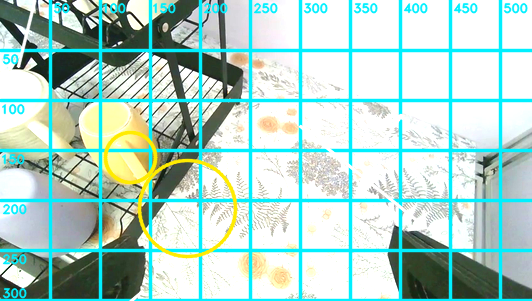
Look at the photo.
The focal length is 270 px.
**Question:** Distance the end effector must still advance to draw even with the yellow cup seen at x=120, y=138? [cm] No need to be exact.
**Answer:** 21 cm

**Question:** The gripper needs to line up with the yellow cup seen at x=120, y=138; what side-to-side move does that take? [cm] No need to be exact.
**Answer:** 17 cm left

